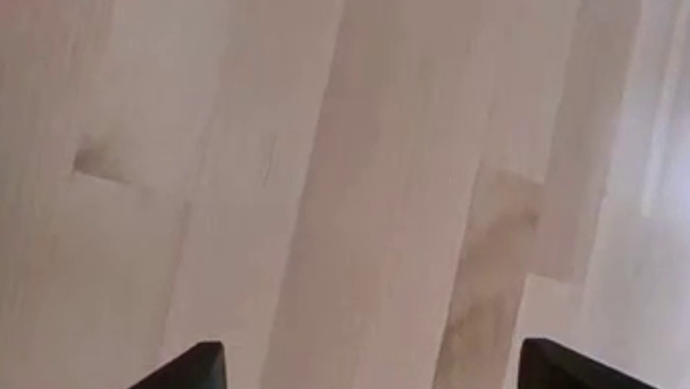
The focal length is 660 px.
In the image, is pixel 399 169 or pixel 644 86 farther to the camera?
pixel 644 86

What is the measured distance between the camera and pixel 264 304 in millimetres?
278

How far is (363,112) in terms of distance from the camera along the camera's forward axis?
30.5cm

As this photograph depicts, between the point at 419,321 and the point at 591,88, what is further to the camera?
the point at 591,88

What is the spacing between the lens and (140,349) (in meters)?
0.250

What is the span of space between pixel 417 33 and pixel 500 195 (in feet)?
0.305

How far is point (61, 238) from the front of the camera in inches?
9.35

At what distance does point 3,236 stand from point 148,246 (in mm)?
52

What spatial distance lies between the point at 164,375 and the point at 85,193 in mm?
173

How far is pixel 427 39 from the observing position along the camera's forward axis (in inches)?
12.81

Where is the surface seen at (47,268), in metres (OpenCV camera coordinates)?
(-0.110, 0.027, 0.234)

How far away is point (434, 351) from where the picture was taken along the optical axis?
12.72 inches

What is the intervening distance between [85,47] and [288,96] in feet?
0.275

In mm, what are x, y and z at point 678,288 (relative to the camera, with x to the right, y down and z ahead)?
(211, 60, 424)

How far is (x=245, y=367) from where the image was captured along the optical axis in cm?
27.3

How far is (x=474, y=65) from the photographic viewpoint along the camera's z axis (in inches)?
13.38

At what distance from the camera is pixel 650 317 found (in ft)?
1.341

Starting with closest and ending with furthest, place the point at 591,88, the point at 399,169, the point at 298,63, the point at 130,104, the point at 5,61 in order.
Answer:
1. the point at 5,61
2. the point at 130,104
3. the point at 298,63
4. the point at 399,169
5. the point at 591,88

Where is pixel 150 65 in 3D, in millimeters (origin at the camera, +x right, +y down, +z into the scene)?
(-76, -50, 257)

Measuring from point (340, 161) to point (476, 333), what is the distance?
0.117 metres

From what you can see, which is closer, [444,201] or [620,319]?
[444,201]

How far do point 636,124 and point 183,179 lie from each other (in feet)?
0.909

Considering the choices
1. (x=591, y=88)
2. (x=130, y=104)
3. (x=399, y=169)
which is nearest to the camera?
(x=130, y=104)
